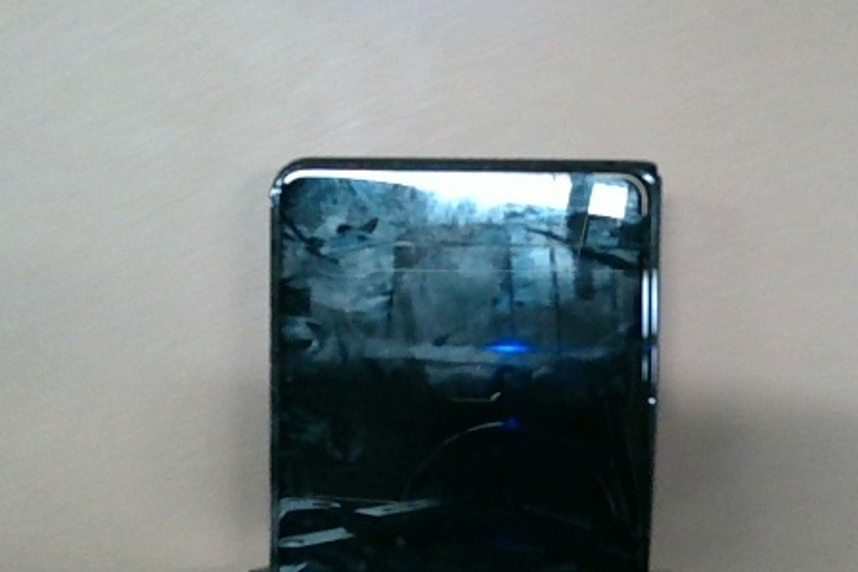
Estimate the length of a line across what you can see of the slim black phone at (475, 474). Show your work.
True size ≈ 7.0 cm
Opposite edges: (271, 474), (649, 475)
Apparent size = sqrt((649 - 271)^2 + (475 - 474)^2) = 378 px
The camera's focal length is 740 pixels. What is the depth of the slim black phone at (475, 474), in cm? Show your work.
Distance = focal length * true size / apparent size = 740 * 7.0 / 378 = 13.7 cm
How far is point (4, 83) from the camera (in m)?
0.15
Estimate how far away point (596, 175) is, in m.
0.13
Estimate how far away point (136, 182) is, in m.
0.15
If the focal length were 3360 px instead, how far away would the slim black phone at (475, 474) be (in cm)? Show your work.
Distance = focal length * true size / apparent size = 3360 * 7.0 / 378 = 62.2 cm
